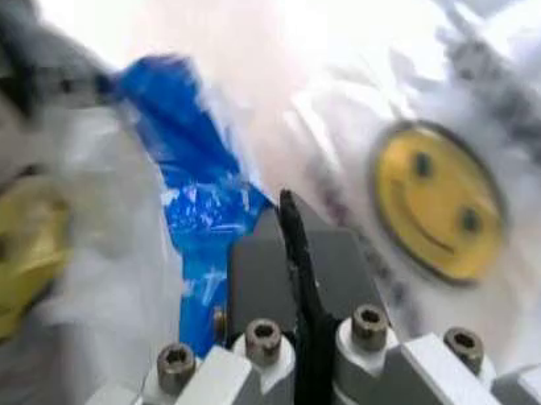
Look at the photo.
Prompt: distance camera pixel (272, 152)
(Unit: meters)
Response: I'd estimate 0.526 meters.

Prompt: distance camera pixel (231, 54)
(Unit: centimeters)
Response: That's 56.2 centimeters.

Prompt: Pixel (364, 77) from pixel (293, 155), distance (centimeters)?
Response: I get 9.6 centimeters.

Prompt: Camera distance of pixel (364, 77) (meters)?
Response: Roughly 0.435 meters.

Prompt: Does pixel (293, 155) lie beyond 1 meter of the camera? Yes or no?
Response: No.

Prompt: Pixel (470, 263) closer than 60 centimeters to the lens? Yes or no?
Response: Yes.

